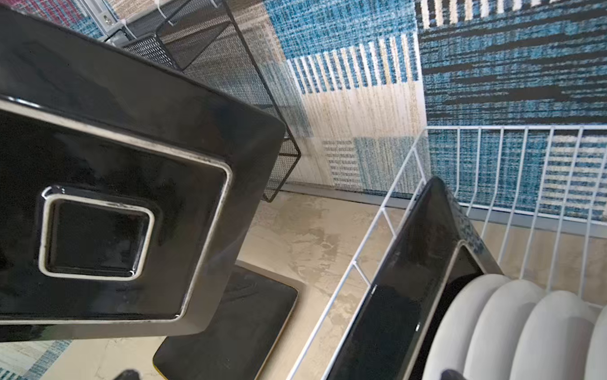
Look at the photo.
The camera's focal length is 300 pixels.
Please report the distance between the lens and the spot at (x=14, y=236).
Approximately 17.7 cm.
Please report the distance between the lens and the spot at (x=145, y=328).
Approximately 25.3 cm.
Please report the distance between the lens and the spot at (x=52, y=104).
Approximately 16.4 cm.
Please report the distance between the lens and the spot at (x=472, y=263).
Approximately 24.4 cm.
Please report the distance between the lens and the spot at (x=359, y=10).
Approximately 42.0 cm.
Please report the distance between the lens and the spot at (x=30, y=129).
Approximately 16.3 cm.
